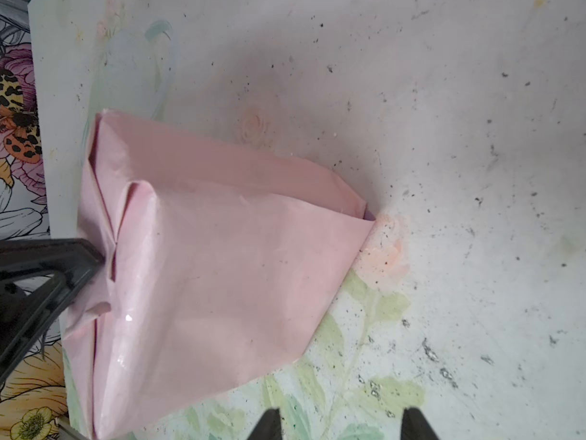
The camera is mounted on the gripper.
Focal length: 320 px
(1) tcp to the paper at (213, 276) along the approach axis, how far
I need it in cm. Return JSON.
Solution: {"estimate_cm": 7}
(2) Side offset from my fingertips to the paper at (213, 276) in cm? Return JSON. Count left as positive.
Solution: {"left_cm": 6}
